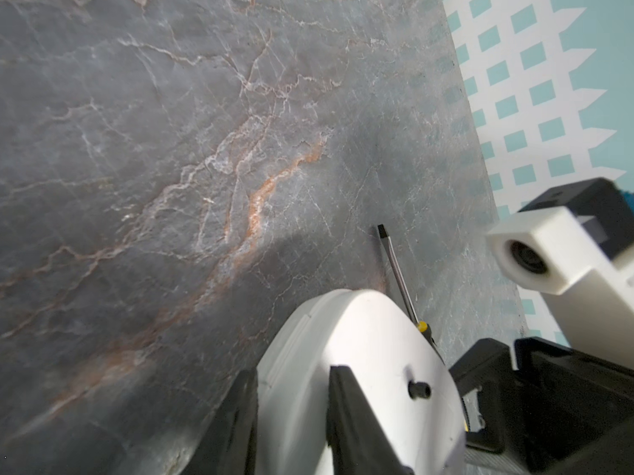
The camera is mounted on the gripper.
camera-nearest of the surface at 523,384 and the surface at 45,223	surface at 45,223
depth at the surface at 1,145 (cm)	7.1
depth reading for the surface at 79,90 (cm)	8.6
the surface at 18,191 distance from viewpoint (cm)	7.2
depth reading for the surface at 129,459 (cm)	8.5
the surface at 140,297 / the surface at 523,384 distance (cm)	21.4
sensor-to-surface at 140,297 distance (cm)	9.3
straight-line distance the surface at 1,145 to the surface at 18,191 (cm)	1.3
